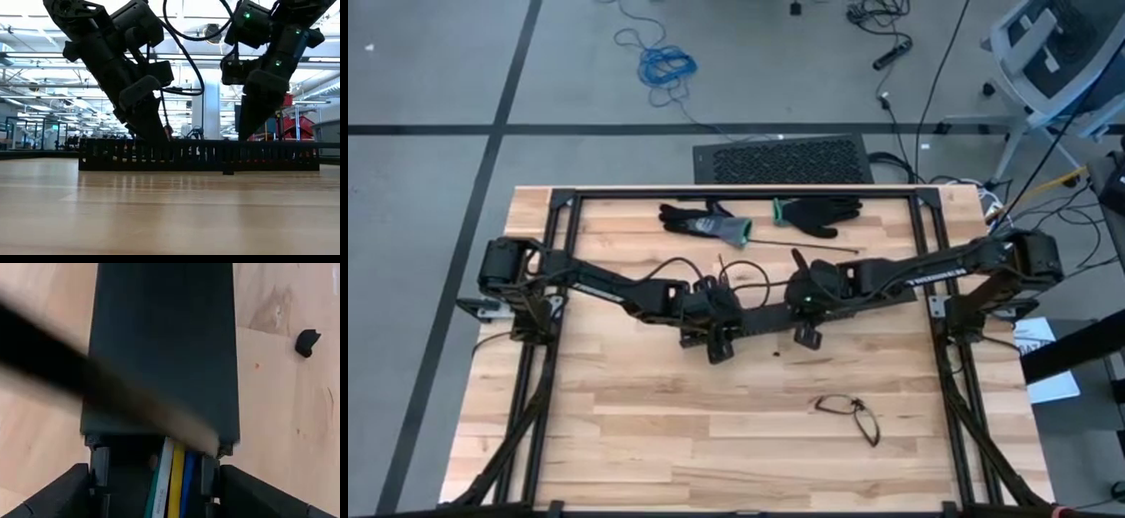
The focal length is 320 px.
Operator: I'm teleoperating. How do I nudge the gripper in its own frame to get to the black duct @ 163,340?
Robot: 0.1 centimetres right, 4.6 centimetres up, 1.3 centimetres forward
